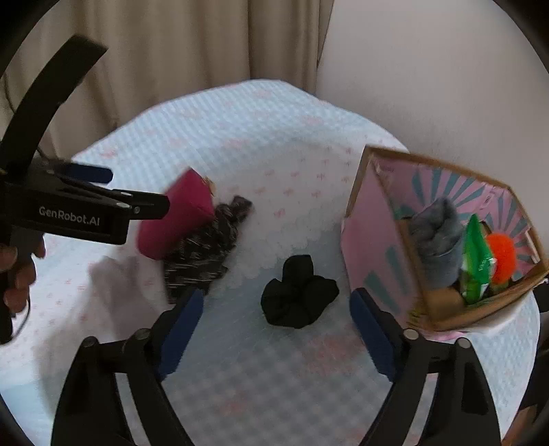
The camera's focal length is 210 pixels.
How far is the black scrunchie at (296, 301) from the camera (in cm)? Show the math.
Actual size: about 5.1 cm
Opposite edges: (271, 324), (314, 275)
Size in pixels = sqrt((314 - 271)^2 + (324 - 275)^2) = 65 px
Depth = focal length * actual size / size in pixels = 210 * 5.1 / 65 = 16.5 cm
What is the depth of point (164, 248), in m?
0.19
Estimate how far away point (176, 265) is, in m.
0.18
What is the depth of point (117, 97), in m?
0.38
